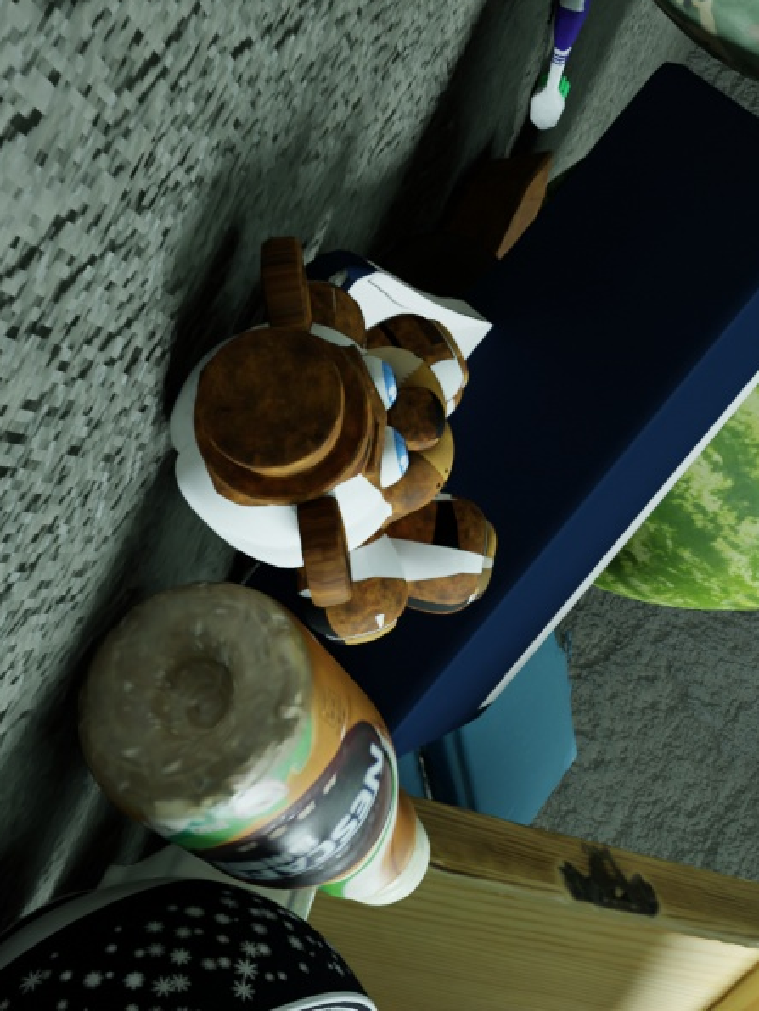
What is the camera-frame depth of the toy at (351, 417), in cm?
34.8
